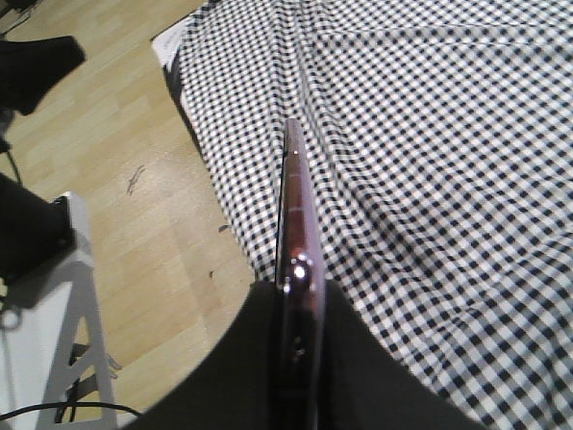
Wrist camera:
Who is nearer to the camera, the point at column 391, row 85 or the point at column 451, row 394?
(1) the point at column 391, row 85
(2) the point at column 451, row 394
(2)
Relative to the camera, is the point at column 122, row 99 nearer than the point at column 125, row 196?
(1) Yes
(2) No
(2)
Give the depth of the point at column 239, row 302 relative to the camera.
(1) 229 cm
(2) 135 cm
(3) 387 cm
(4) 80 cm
(2)
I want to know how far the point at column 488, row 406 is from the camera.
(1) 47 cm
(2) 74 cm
(1)
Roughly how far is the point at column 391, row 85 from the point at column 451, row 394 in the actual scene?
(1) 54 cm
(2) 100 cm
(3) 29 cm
(1)
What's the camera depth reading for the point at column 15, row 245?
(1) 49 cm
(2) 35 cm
(1)
